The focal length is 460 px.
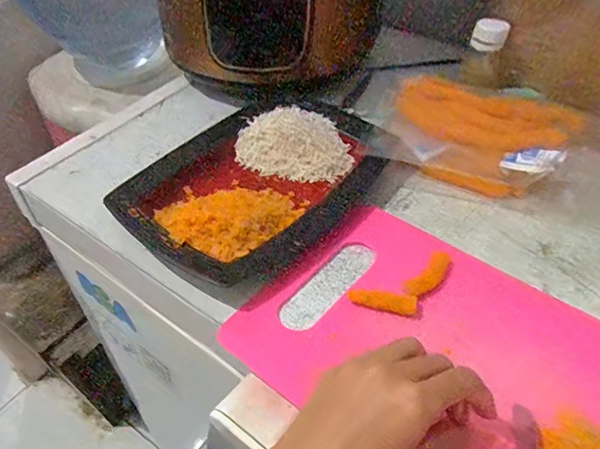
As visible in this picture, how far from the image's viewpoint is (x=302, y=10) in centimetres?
48.4

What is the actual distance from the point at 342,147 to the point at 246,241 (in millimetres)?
157

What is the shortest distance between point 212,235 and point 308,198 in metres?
0.111

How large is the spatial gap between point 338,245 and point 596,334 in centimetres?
19.1

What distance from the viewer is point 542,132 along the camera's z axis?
19.27 inches

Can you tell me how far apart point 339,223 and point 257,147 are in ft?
0.390

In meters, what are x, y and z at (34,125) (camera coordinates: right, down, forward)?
(-0.457, -0.170, 0.755)

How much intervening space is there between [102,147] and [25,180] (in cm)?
8.8

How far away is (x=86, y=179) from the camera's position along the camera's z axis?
0.471 m

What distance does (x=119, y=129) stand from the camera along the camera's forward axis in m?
0.505

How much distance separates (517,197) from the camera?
44.0 centimetres

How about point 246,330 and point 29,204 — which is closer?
point 246,330

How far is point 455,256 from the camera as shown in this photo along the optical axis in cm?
37.8

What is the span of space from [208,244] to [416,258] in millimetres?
165

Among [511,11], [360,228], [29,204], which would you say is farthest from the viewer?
[511,11]

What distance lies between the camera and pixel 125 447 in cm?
106.5

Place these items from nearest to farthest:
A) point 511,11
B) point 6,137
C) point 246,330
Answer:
point 246,330 < point 511,11 < point 6,137

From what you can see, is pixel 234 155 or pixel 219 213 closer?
pixel 219 213

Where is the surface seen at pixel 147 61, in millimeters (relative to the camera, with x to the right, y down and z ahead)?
(-254, -266, 765)

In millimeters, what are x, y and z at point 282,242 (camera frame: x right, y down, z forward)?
(-16, 16, 372)

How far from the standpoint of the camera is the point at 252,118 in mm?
483

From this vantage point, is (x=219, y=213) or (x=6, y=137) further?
(x=6, y=137)

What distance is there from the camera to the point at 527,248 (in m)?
0.405
